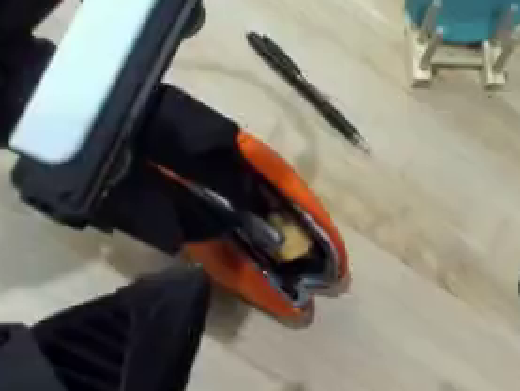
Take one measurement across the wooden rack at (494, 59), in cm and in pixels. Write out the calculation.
Real span ≈ 9.6 cm
Edges: (409, 43), (514, 46)
Apparent span = √((514 − 409)² + (46 − 43)²) = 105 px
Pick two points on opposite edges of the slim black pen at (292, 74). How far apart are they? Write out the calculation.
Real span ≈ 14.6 cm
Edges: (249, 31), (369, 151)
Apparent span = √((369 − 249)² + (151 − 31)²) = 170 px
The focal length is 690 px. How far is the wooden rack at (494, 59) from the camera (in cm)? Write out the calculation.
Distance from the camera = focal length × real span ÷ apparent span = 690 × 9.6 ÷ 105 = 63.1 cm
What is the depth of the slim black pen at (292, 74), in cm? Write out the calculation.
Distance from the camera = focal length × real span ÷ apparent span = 690 × 14.6 ÷ 170 = 59.3 cm
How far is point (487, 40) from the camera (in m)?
0.62
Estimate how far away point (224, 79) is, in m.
0.59
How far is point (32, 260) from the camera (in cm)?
52.3
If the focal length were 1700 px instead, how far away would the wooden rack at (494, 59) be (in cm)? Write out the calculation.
Distance from the camera = focal length × real span ÷ apparent span = 1700 × 9.6 ÷ 105 = 155.4 cm
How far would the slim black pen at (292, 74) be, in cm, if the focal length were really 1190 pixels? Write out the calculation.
Distance from the camera = focal length × real span ÷ apparent span = 1190 × 14.6 ÷ 170 = 102.2 cm
